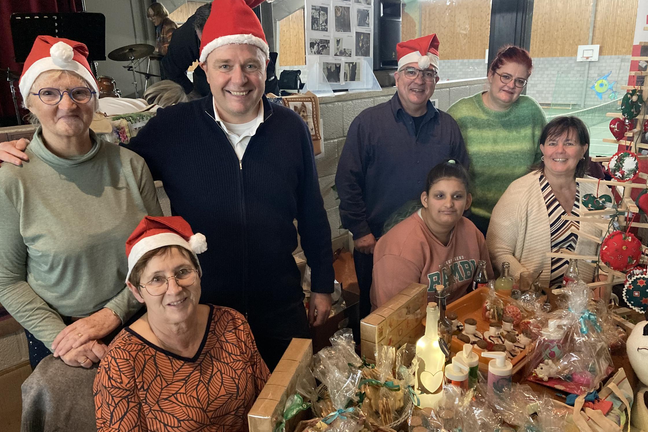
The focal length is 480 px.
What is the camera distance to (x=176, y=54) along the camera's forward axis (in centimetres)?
262

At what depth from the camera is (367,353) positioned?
1395mm

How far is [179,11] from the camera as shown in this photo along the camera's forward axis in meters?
5.49

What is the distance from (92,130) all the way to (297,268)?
35.8 inches

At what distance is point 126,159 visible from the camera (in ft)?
5.20

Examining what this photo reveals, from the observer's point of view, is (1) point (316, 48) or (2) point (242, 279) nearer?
(2) point (242, 279)

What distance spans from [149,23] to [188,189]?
471 cm

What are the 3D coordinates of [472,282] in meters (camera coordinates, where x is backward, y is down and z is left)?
(-2.14, 0.30, -0.66)

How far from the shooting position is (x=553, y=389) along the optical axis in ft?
4.64

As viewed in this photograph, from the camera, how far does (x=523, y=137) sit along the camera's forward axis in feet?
8.28

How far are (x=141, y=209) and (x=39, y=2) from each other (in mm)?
3999

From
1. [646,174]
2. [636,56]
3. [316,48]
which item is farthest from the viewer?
[316,48]

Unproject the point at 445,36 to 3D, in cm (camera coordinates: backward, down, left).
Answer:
(-406, -151, -102)

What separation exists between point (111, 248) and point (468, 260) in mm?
1441

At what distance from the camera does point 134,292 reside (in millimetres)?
1411

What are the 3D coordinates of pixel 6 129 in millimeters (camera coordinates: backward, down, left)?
(-2261, -409, 1500)

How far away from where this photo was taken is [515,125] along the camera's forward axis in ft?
8.28

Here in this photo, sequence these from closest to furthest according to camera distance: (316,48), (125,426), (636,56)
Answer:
(125,426)
(636,56)
(316,48)

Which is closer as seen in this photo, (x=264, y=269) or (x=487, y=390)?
(x=487, y=390)

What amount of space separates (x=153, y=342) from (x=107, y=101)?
1.70 metres

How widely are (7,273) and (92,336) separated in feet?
1.04

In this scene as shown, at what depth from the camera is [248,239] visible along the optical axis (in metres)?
1.77

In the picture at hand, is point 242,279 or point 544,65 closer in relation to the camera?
point 242,279
